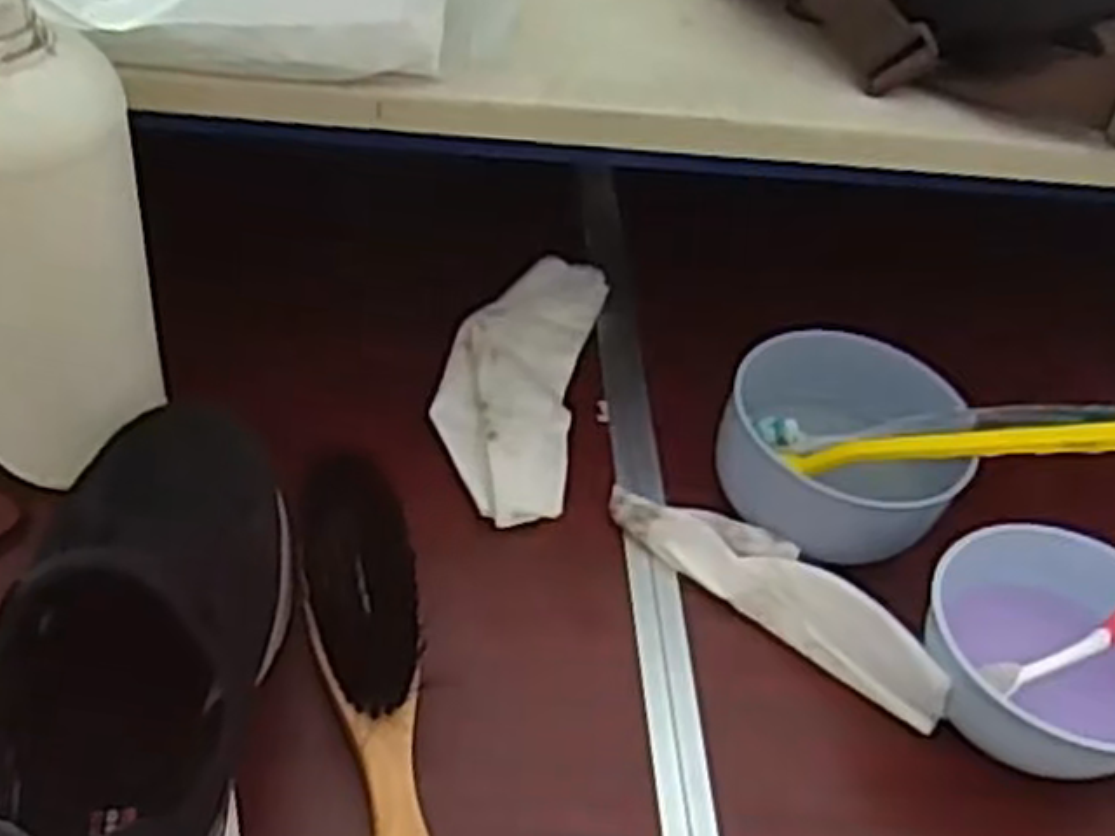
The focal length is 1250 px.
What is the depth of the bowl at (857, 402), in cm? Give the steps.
Edges: (715, 463), (977, 463)
True size ≈ 12.0 cm
Size in the image = 977 − 715 = 262 px
Depth = focal length × true size / size in the image = 1250 × 12.0 / 262 = 57.3 cm
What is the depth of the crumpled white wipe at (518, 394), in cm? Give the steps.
Edges: (553, 256), (497, 530)
True size ≈ 14.0 cm
Size in the image = √((553 − 497)² + (530 − 256)²) = 280 px
Depth = focal length × true size / size in the image = 1250 × 14.0 / 280 = 62.5 cm
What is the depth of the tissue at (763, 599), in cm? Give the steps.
Edges: (613, 488), (944, 710)
True size ≈ 17.4 cm
Size in the image = √((944 − 613)² + (710 − 488)²) = 399 px
Depth = focal length × true size / size in the image = 1250 × 17.4 / 399 = 54.5 cm
